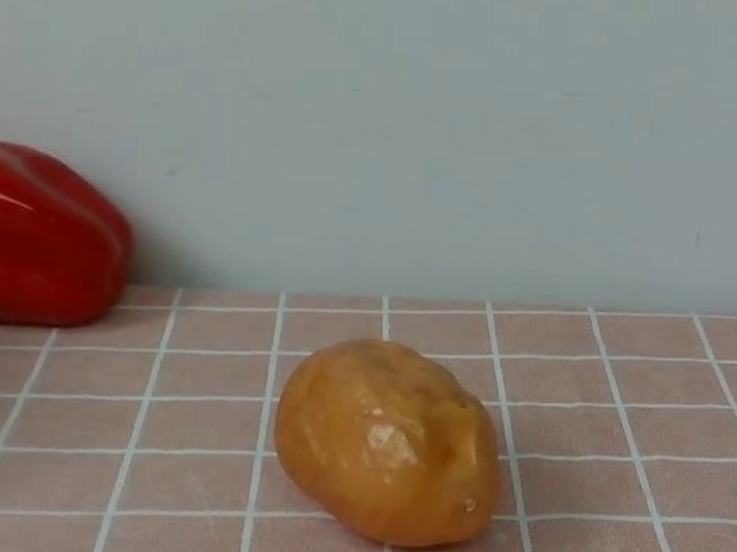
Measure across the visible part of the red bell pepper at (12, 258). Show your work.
True span ≈ 7.7 cm
Endpoints: (3, 323), (29, 148)
Span in the image = √((29 - 3)² + (323 - 148)²) = 177 px
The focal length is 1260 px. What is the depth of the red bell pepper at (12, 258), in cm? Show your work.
Depth = focal length × true span / span in the image = 1260 × 7.7 / 177 = 54.8 cm
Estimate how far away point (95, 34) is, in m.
0.547
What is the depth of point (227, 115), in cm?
56.5
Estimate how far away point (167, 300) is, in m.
0.586
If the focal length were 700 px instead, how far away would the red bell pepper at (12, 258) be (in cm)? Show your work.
Depth = focal length × true span / span in the image = 700 × 7.7 / 177 = 30.5 cm
